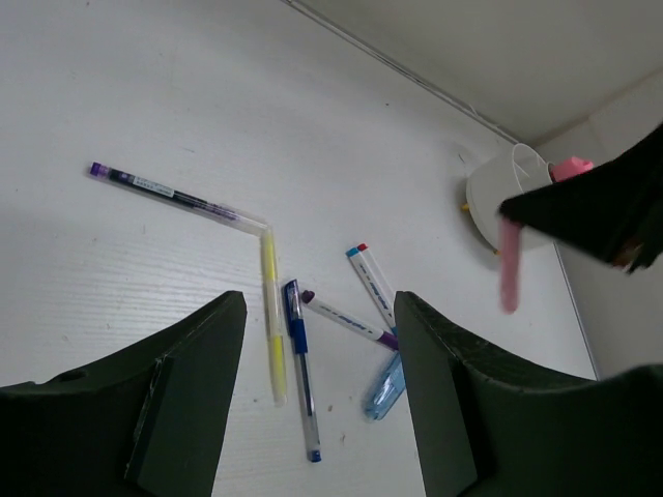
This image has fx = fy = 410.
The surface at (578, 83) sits 29.7in from the camera.
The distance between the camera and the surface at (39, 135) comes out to 11.0in.
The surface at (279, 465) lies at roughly 11.8in from the camera.
